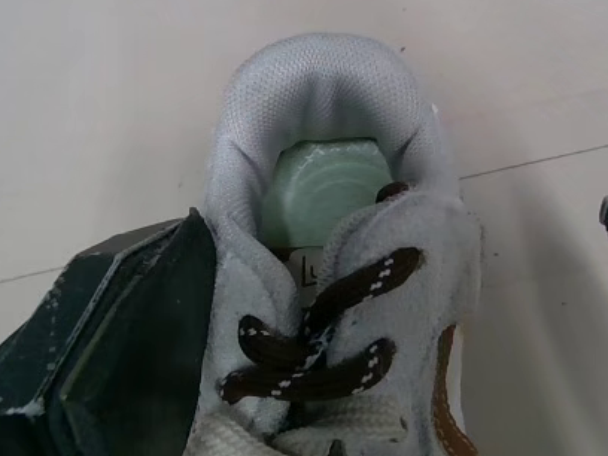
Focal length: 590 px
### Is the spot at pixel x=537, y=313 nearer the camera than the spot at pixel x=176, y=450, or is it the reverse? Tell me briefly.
the spot at pixel x=176, y=450

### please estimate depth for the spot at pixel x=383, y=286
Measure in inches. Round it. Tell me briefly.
Estimated at 3 in.

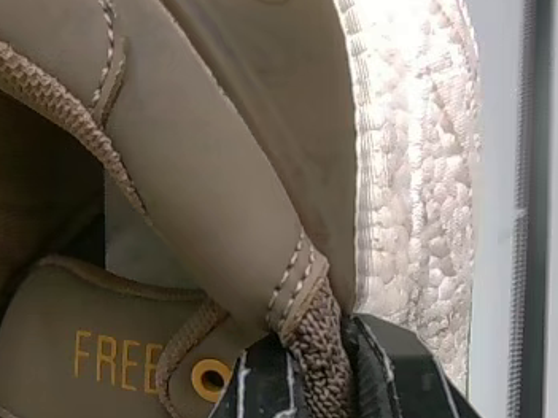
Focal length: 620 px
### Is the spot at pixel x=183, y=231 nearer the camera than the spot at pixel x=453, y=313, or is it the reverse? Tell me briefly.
the spot at pixel x=183, y=231

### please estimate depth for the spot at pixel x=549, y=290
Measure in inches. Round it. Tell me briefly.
Estimated at 25 in.

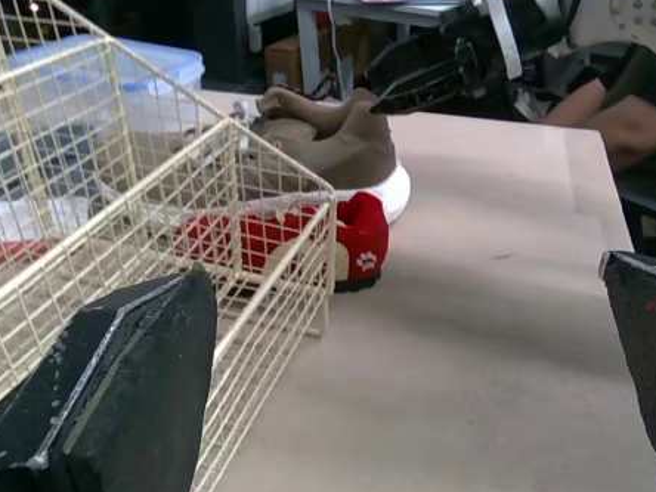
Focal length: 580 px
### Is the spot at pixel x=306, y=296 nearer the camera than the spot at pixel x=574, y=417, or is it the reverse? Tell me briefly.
the spot at pixel x=574, y=417

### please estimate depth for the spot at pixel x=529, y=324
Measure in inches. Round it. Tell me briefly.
Estimated at 16 in.

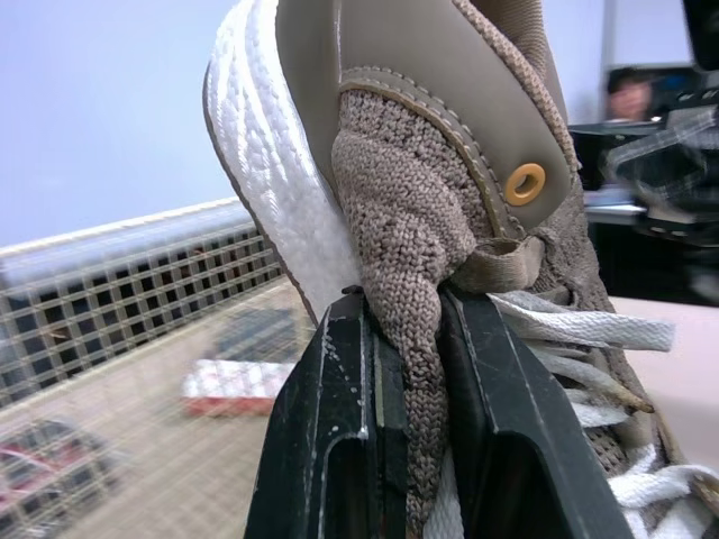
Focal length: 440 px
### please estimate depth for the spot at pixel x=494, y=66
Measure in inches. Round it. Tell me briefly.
Estimated at 3 in.

